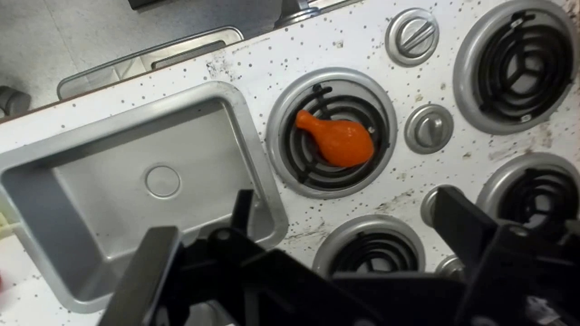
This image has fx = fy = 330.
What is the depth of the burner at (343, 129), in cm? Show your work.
Physical span ≈ 12.9 cm
Endpoints: (267, 150), (395, 115)
Apparent span = √((395 − 267)² + (150 − 115)²) = 133 px
Depth = focal length × physical span / apparent span = 330 × 12.9 / 133 = 32.0 cm
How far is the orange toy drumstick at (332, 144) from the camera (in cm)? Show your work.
Physical span ≈ 4.3 cm
Endpoints: (328, 163), (338, 120)
Apparent span = √((338 − 328)² + (163 − 120)²) = 44 px
Depth = focal length × physical span / apparent span = 330 × 4.3 / 44 = 32.2 cm
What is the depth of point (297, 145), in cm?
32.5
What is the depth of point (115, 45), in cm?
79.1
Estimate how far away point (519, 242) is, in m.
0.110
